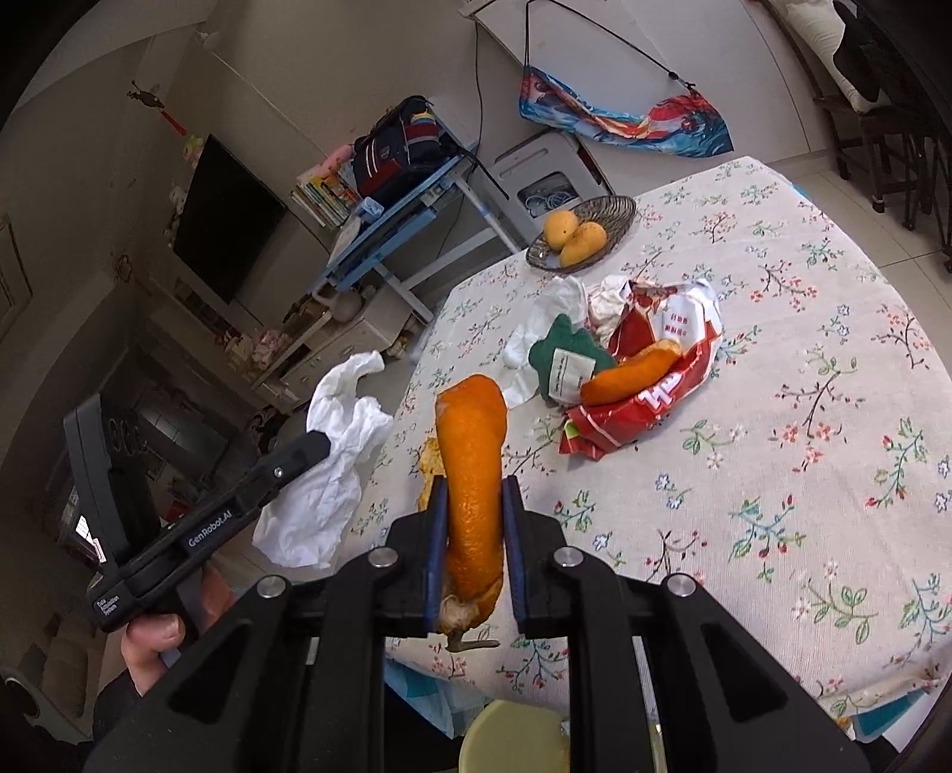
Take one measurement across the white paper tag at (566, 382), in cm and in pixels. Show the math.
Actual span ≈ 3.6 cm
Edge pixels: (560, 402), (576, 353)
Span in the image = √((576 - 560)² + (402 - 353)²) = 52 px
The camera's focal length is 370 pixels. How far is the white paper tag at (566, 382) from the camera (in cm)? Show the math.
Distance = focal length × actual span / span in the image = 370 × 3.6 / 52 = 25.6 cm
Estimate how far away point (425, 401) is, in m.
0.404
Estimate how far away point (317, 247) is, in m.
1.800
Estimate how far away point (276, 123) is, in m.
1.180
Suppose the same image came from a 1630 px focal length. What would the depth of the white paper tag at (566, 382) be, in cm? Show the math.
Distance = focal length × actual span / span in the image = 1630 × 3.6 / 52 = 112.8 cm
